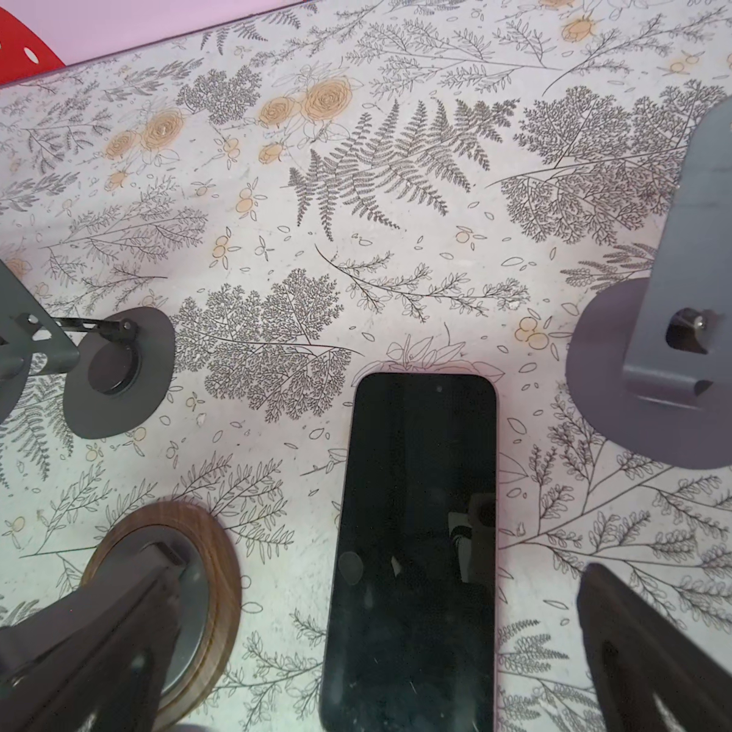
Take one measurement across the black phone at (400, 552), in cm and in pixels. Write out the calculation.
Physical size ~ 7.0 cm
Endpoints: (336, 552), (493, 554)
Size in the image = sqrt((493 - 336)**2 + (554 - 552)**2) = 157 px
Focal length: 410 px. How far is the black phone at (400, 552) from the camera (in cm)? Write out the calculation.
Depth = focal length * physical size / size in the image = 410 * 7.0 / 157 = 18.3 cm
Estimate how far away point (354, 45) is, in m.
0.32
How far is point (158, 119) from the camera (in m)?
0.35
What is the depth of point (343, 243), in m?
0.26
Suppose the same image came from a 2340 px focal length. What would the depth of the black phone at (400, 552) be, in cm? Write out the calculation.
Depth = focal length * physical size / size in the image = 2340 * 7.0 / 157 = 104.3 cm
